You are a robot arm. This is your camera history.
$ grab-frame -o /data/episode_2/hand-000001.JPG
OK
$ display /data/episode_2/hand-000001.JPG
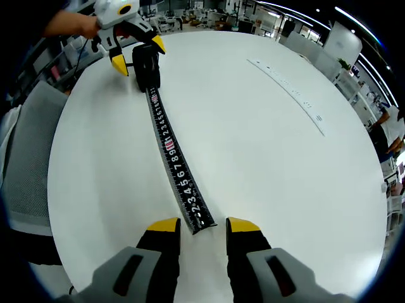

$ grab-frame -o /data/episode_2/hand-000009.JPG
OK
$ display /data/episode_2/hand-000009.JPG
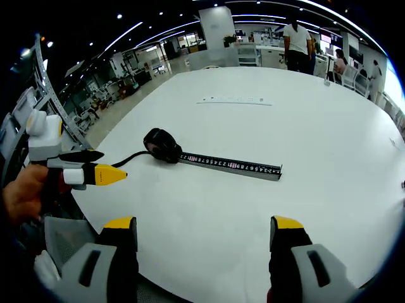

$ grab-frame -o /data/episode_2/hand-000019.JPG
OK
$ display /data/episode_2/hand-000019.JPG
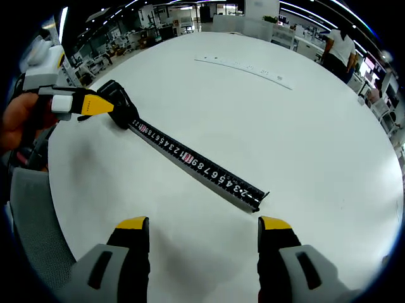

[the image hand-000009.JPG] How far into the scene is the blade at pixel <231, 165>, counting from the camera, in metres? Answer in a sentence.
The picture puts the blade at pixel <231, 165> at a depth of 0.281 m.
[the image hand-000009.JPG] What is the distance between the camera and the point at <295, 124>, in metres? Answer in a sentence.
The depth of the point at <295, 124> is 0.333 m.
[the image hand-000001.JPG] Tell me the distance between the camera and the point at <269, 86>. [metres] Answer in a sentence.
The point at <269, 86> sits 0.246 m from the camera.
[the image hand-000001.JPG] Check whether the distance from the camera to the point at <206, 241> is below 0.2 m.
yep
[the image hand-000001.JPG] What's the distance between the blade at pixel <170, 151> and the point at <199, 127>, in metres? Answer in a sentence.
The actual distance between the blade at pixel <170, 151> and the point at <199, 127> is close to 0.056 m.
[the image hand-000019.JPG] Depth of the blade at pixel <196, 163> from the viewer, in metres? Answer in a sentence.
The estimated depth of the blade at pixel <196, 163> from the camera is 0.163 m.
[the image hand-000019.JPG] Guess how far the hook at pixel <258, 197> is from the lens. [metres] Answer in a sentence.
The hook at pixel <258, 197> is at a depth of 0.133 m.
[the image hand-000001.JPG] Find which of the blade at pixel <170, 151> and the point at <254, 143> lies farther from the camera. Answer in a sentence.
Comparing how far the blade at pixel <170, 151> and the point at <254, 143> are from the camera, the farther is the point at <254, 143>.
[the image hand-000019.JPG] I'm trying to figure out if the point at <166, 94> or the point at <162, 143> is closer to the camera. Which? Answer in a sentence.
From the camera's viewpoint, the closer of the point at <166, 94> and the point at <162, 143> is the point at <162, 143>.
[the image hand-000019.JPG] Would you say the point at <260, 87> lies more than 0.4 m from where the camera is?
nope
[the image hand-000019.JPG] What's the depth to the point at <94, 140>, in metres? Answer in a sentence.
The point at <94, 140> sits 0.212 m from the camera.
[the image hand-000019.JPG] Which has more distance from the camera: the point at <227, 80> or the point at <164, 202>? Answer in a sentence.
Of the point at <164, 202> and the point at <227, 80>, the more remote from the camera is the point at <227, 80>.
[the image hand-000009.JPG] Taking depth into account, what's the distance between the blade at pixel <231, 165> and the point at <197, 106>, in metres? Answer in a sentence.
Between the blade at pixel <231, 165> and the point at <197, 106>, the distance is 0.312 m.
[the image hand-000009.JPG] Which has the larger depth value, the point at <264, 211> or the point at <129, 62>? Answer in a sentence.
Of the pair the point at <264, 211> and the point at <129, 62>, the one farther out is the point at <129, 62>.
